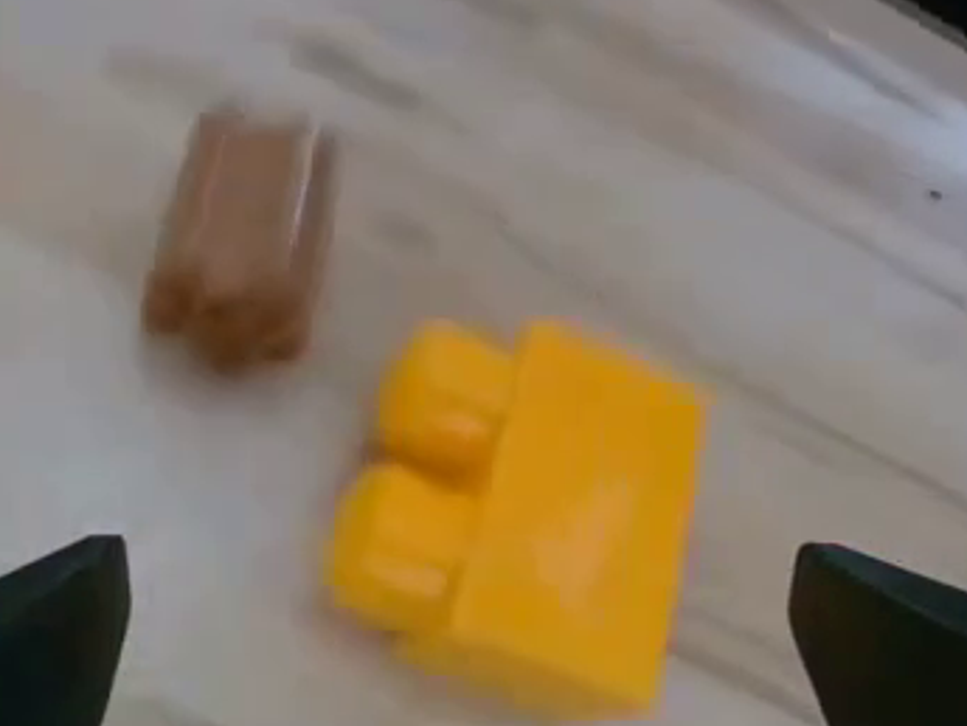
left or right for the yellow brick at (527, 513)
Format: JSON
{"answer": "right"}
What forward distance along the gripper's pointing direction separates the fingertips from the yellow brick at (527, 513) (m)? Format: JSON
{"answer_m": 0.046}
